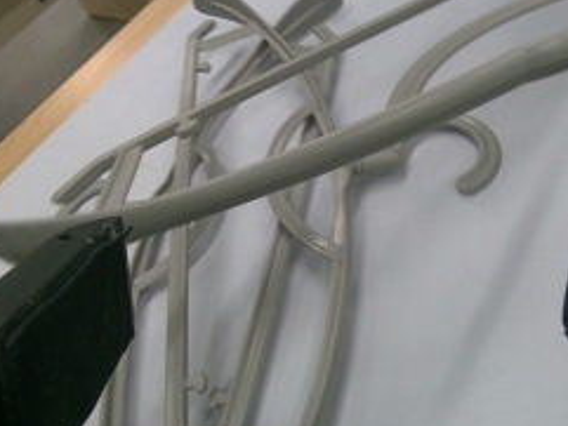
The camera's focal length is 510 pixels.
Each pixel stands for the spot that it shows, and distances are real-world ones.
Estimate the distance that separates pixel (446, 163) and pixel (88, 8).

2.067 meters

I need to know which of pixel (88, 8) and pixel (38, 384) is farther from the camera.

pixel (88, 8)

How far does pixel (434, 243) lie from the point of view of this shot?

0.265 meters

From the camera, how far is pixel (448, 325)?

0.236 meters

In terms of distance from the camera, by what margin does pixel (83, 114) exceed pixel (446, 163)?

0.159 meters

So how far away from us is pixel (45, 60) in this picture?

1.917 meters

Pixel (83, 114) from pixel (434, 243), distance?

0.332 meters

